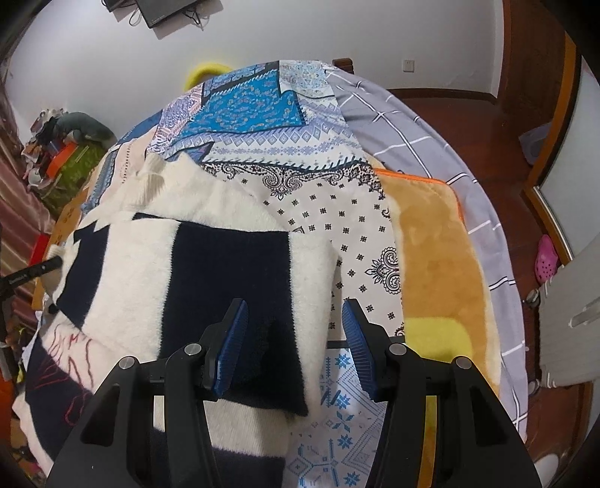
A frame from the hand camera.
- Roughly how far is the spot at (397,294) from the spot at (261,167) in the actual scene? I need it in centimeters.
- 21.1cm.
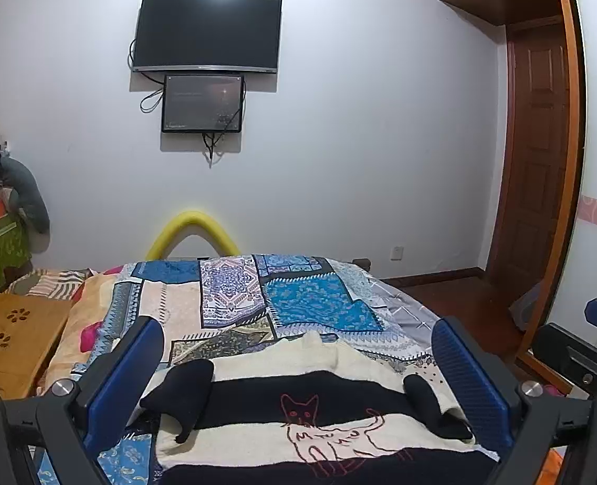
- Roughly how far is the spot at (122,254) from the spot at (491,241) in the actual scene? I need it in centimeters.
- 255.3cm.
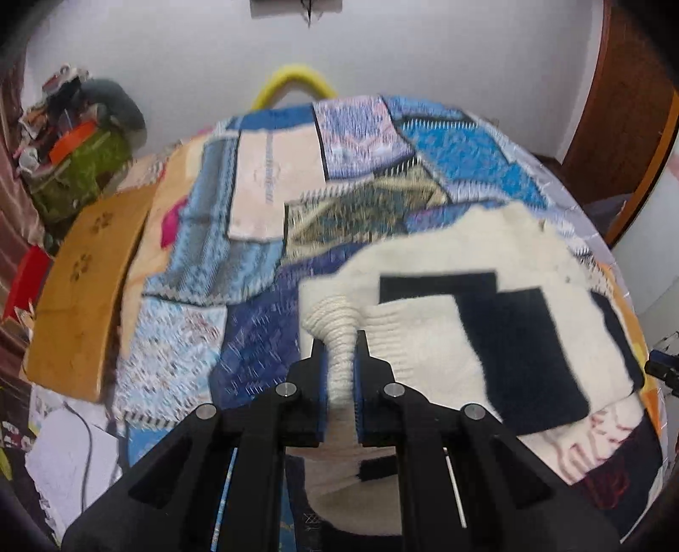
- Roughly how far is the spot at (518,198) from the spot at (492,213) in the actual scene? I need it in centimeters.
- 20.2cm.
